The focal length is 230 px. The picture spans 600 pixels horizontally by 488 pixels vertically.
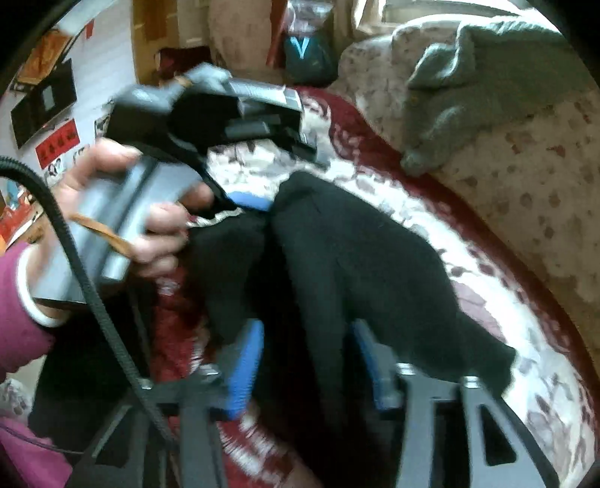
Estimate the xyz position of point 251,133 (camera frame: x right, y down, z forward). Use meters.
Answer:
(-0.035, -0.090, 0.136)

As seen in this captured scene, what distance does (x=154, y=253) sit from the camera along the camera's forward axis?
0.11 meters

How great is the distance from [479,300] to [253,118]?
0.25 m

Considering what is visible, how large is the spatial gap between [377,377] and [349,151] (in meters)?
0.48

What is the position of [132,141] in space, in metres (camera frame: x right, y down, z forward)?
(-0.103, -0.075, 0.096)

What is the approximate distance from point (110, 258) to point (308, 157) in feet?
0.51

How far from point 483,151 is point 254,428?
20.18 inches

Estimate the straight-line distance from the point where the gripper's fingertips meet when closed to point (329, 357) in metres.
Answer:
0.03

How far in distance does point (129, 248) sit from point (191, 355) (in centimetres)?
9.8

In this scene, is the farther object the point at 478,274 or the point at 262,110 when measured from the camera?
the point at 478,274

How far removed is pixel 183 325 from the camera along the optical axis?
16.8 cm

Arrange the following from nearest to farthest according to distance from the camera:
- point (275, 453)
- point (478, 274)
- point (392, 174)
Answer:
point (275, 453), point (478, 274), point (392, 174)

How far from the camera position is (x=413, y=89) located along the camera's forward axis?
1.227 ft

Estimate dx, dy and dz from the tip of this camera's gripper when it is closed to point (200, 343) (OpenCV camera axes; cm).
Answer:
(-7.9, 2.2, 2.8)

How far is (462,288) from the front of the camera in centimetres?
18.9

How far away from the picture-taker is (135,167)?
0.10 metres

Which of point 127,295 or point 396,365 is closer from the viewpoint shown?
point 396,365

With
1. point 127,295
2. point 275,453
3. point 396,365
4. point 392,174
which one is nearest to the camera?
point 396,365

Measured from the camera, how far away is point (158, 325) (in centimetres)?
17.1

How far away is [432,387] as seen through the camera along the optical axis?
0.208 ft

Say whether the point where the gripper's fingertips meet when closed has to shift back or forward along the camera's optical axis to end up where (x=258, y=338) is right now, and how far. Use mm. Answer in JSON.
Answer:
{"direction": "back", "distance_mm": 28}

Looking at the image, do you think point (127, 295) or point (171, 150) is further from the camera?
point (127, 295)

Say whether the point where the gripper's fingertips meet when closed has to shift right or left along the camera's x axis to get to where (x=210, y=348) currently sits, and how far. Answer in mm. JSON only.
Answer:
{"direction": "left", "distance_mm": 69}

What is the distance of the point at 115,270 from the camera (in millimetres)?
83

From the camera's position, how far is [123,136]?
0.294 feet

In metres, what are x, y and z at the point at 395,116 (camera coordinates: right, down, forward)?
(0.219, -0.356, 0.434)

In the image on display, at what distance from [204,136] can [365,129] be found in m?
0.48
